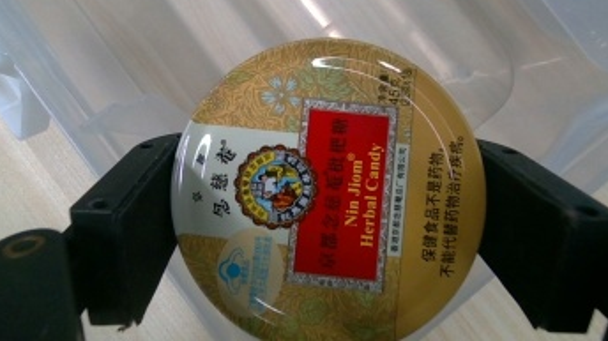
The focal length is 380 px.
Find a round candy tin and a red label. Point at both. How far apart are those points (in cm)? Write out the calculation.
Round candy tin: at (327, 202), depth ≈ 8.0 cm
Red label: at (338, 248), depth ≈ 8.0 cm
Difference in the image plane ≈ 1.0 cm
Depth difference = 8.0 − 8.0 = 0.0 cm
Straight-line distance = √(difference in the image plane² + depth difference²) = √(1.0² + 0.0²) = 1.0 cm
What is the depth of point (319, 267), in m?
0.080
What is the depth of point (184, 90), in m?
0.207
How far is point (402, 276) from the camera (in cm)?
7.9
